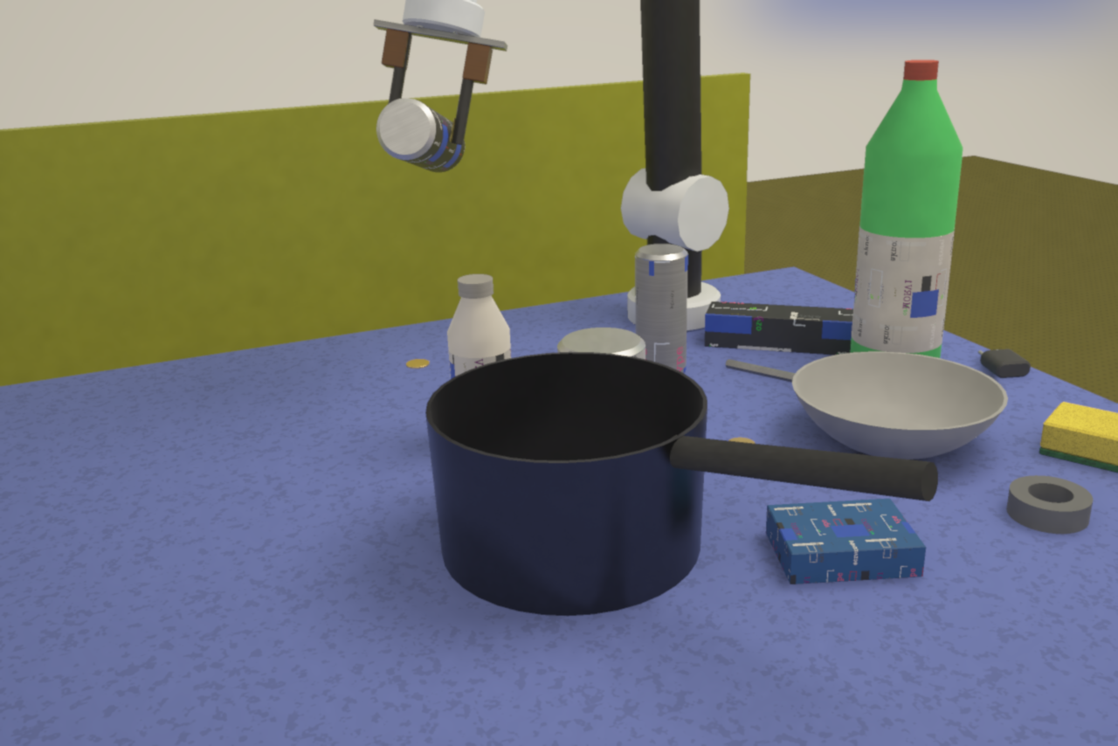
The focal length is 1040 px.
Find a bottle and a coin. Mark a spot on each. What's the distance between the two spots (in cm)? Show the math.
Bottle: at (907, 221), depth: about 96.9 cm
Coin: at (417, 363), depth: about 113.8 cm
Difference across the image: about 49.9 cm
Depth difference = 113.8 - 96.9 = 16.9 cm
Total distance = sqrt(difference across the image^2 + depth difference^2) = sqrt(49.9^2 + 16.9^2) = 52.7 cm
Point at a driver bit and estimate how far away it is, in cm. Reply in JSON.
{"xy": [760, 370], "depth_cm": 107.6}
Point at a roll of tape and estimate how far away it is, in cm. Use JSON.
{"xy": [1049, 504], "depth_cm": 77.1}
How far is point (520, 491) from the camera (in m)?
0.660
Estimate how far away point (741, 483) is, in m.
0.858
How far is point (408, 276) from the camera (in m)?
1.408
